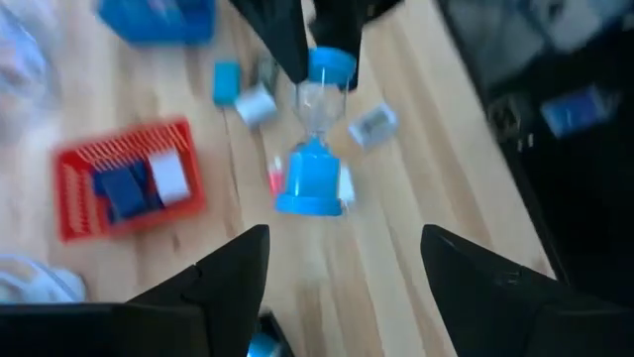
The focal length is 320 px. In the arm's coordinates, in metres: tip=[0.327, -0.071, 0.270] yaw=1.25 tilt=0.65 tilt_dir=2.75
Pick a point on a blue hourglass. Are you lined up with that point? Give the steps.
Blue hourglass: at (315, 139)
Going straight down, the gripper lands at: (318, 267)
Offset right in the image ~ -0.009 m
Offset up in the image ~ 0.066 m
Image right, in the arm's axes = (cos(yaw), sin(yaw)) = (cos(1.25), sin(1.25)) = (0.315, 0.949)
Image up, in the arm's axes = (-sin(yaw), cos(yaw)) = (-0.949, 0.315)
Move = offset right * image right + offset up * image up = -0.009 * (0.315, 0.949) + 0.066 * (-0.949, 0.315) = (-0.065, 0.012) m
New position = tip + move = (0.327, -0.071) + (-0.065, 0.012) = (0.262, -0.059) m
Distance to move = sqrt((-0.065)**2 + 0.012**2) = 0.066 m
Lined up (within 0.02 m)? 0.066 >= 0.02, so no
